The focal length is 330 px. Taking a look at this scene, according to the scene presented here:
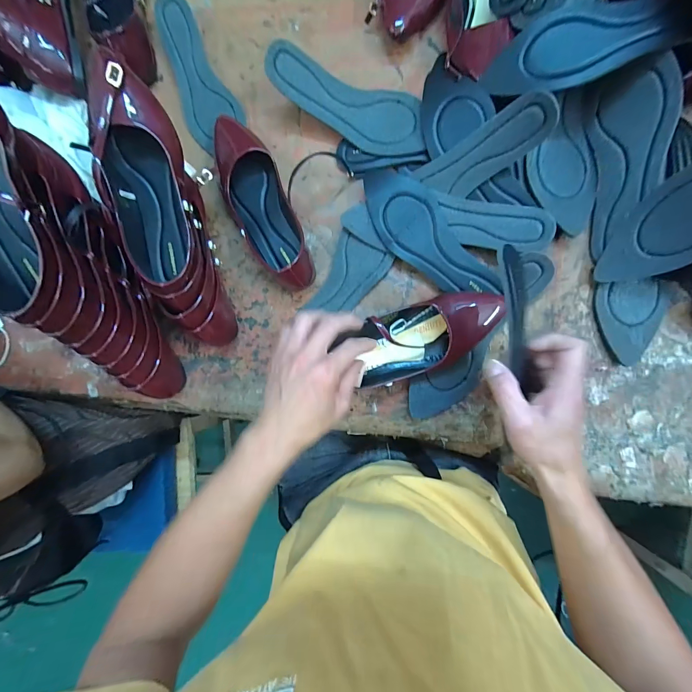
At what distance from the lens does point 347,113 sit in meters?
0.453

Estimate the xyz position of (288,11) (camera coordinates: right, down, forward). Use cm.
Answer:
(-8.7, -50.7, 50.3)

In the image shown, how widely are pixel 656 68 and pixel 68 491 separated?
0.912 meters

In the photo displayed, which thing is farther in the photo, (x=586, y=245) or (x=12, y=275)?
(x=586, y=245)

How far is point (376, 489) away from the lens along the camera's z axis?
1.404 feet

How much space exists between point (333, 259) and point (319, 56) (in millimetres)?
301

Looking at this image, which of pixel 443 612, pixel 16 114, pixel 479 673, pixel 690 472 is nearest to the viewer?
pixel 479 673

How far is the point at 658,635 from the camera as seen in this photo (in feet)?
0.935

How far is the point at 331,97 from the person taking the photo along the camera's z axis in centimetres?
44.8

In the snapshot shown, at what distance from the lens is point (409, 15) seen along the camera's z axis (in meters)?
0.448

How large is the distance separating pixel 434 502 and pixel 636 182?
1.446ft

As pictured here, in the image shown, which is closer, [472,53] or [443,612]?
[443,612]

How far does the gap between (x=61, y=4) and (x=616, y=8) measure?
716 mm

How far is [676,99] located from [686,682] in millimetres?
544

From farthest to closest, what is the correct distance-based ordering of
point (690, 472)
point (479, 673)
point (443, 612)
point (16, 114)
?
point (16, 114) > point (690, 472) > point (443, 612) > point (479, 673)

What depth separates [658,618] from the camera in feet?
0.955

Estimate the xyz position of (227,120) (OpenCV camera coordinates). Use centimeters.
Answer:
(-16.8, -31.9, 47.1)

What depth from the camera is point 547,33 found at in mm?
363

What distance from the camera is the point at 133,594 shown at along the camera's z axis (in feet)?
0.953

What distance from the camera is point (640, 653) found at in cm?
27.8

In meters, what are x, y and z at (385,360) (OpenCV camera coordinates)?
(0.053, 0.020, 0.447)

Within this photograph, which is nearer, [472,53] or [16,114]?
[472,53]

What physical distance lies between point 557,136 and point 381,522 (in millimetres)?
499
